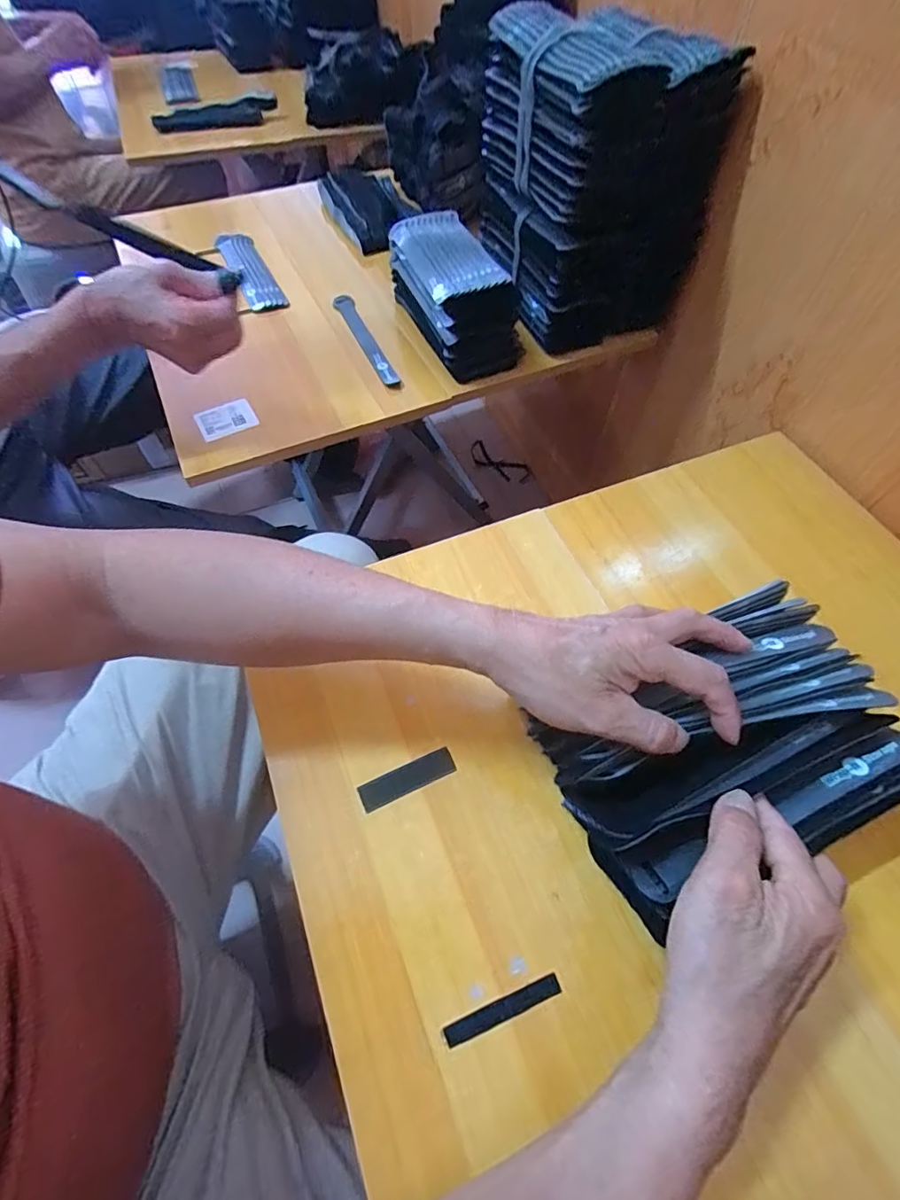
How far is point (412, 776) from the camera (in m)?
0.361
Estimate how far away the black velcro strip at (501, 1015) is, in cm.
29.8
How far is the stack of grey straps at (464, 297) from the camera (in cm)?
59.7
